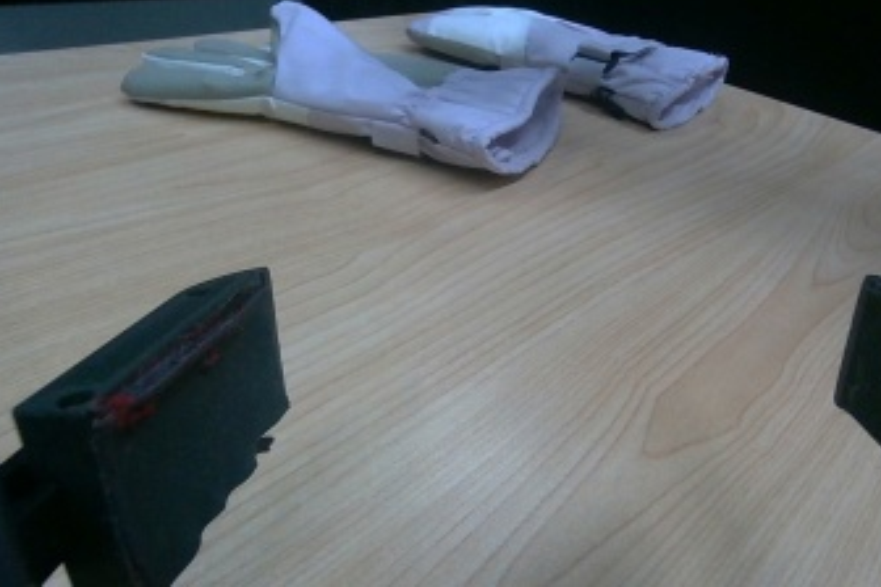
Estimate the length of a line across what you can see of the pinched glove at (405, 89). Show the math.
True span ≈ 22.7 cm
Endpoints: (194, 47), (559, 120)
Apparent span = √((559 - 194)² + (120 - 47)²) = 372 px
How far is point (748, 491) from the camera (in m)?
0.153
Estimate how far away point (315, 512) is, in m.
0.137
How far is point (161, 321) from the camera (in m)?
0.070
